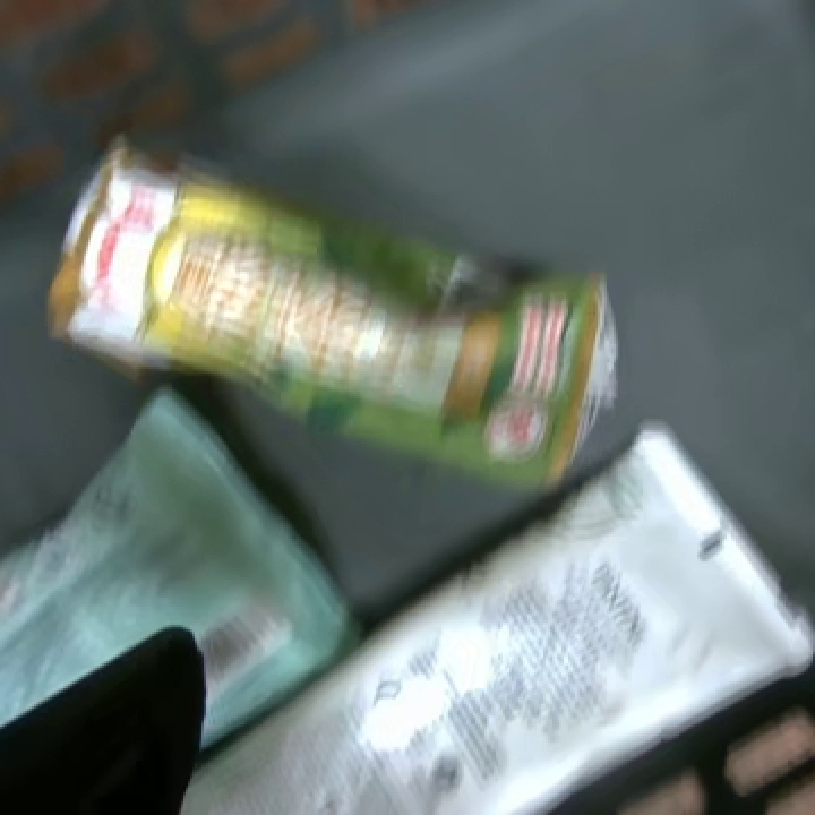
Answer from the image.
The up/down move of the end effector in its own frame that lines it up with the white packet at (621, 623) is 68 mm down.
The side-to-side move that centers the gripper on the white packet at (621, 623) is 33 mm right.
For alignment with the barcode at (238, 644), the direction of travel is left.
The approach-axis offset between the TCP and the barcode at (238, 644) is 78 mm.
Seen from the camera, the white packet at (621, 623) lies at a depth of 199 mm.
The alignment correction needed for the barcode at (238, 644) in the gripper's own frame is 70 mm left and 71 mm down.
